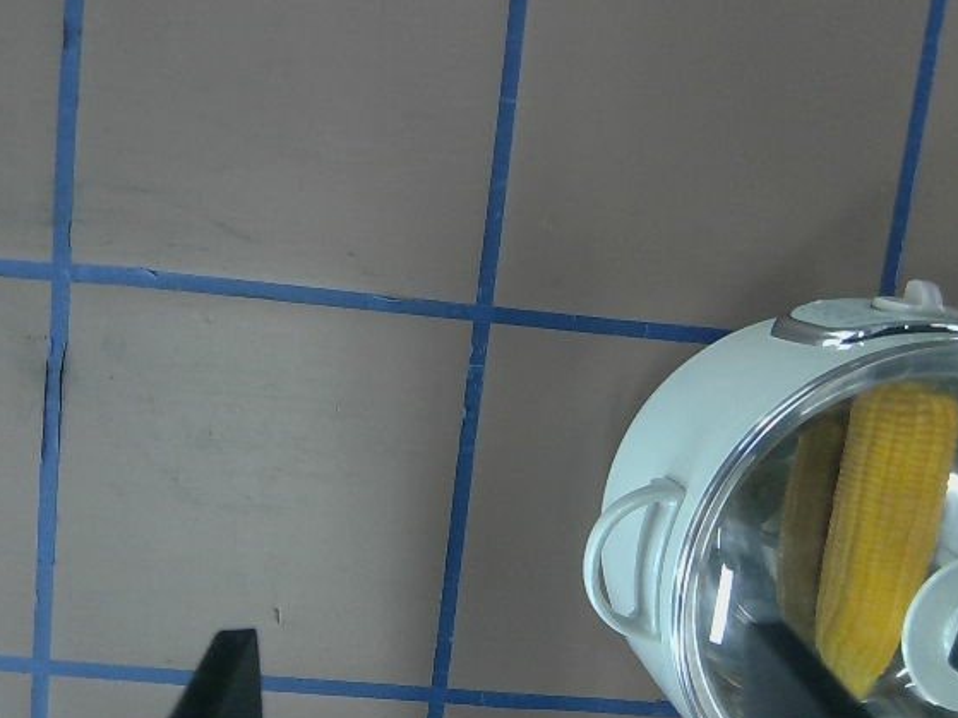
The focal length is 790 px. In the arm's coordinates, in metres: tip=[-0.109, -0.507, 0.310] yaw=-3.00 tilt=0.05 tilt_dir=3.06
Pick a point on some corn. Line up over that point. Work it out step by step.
Corn: at (902, 432)
Spot straight below the gripper: (429, 395)
Offset right in the image ≈ 0.229 m
Offset up in the image ≈ -0.007 m
Image right, in the arm's axes = (cos(yaw), sin(yaw)) = (cos(-3.00), sin(-3.00)) = (-0.990, -0.141)
Image up, in the arm's axes = (-sin(yaw), cos(yaw)) = (0.141, -0.990)
Move = offset right × image right + offset up × image up = 0.229 × (-0.990, -0.141) + (-0.007) × (0.141, -0.990) = (-0.228, -0.025) m
New position = tip + move = (-0.109, -0.507) + (-0.228, -0.025) = (-0.337, -0.532) m
Length of the move = √((-0.228)² + (-0.025)²) = 0.229 m
Lined up already (within 0.02 m)? 0.229 ≥ 0.02, so no
